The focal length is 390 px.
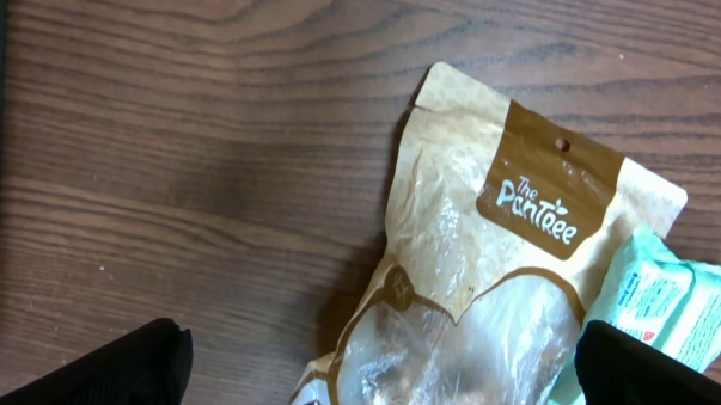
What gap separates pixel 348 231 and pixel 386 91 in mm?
76

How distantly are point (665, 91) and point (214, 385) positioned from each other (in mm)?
298

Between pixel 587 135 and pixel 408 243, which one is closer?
pixel 408 243

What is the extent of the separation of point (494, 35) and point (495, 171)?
0.233 feet

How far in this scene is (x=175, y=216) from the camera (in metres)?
0.213

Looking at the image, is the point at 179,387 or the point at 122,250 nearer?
the point at 179,387

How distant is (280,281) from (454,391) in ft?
0.354

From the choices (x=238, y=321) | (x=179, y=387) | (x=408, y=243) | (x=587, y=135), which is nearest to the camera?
(x=179, y=387)

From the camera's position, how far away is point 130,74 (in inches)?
7.87

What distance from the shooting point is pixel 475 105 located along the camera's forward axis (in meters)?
0.192

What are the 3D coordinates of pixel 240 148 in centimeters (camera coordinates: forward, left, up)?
(20.5, 6.3, 2.8)

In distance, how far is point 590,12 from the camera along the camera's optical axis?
0.623 feet

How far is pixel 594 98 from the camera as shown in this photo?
7.76 inches

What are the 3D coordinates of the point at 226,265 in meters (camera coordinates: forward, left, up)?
(0.217, 0.074, -0.035)

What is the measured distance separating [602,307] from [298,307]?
15.9 centimetres

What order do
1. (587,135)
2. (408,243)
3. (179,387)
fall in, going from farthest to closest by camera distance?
(587,135)
(408,243)
(179,387)

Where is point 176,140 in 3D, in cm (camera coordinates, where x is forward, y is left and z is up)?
(20.5, 9.7, 3.3)

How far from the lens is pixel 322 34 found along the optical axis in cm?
19.5

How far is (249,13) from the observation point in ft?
0.635

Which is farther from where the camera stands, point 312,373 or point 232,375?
point 232,375

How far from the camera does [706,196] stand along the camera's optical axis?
8.05 inches

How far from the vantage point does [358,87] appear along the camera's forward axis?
0.199 metres

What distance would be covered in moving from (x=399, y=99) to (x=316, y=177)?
0.059 m
